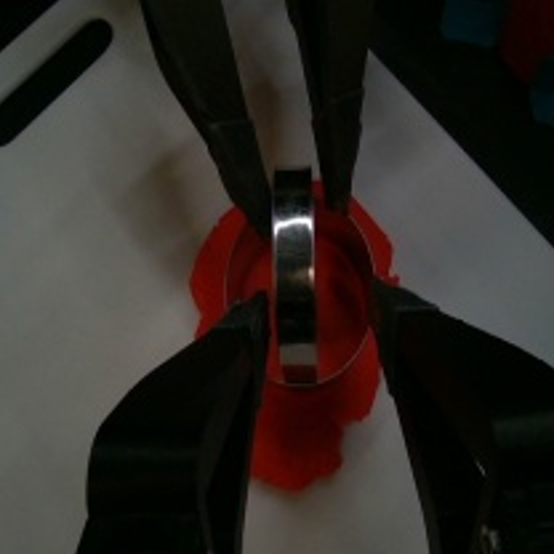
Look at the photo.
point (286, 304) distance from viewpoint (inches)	5.0
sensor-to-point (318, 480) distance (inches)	7.4
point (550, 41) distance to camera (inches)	7.7
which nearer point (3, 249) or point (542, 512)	point (542, 512)
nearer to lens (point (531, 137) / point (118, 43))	point (531, 137)
